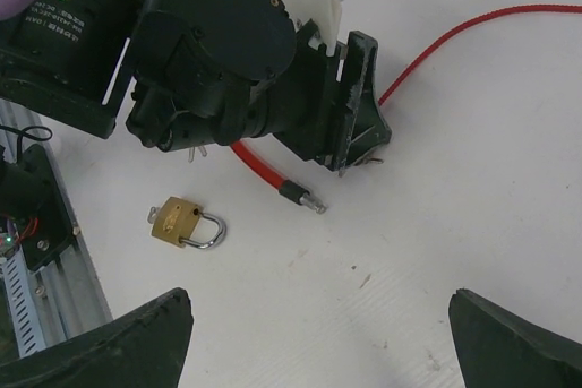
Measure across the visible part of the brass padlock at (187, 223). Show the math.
Actual span: about 4.5 cm
Edges: (179, 245), (194, 204)
Span in the image = sqrt((194 - 179)^2 + (245 - 204)^2) = 44 px
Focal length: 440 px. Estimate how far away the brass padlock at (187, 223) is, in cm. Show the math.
Depth = focal length * actual span / span in the image = 440 * 4.5 / 44 = 45.0 cm
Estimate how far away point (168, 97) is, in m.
0.245
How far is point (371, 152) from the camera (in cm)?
41.0
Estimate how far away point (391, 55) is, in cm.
44.6
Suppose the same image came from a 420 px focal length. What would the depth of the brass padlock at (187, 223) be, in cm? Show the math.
Depth = focal length * actual span / span in the image = 420 * 4.5 / 44 = 43.0 cm
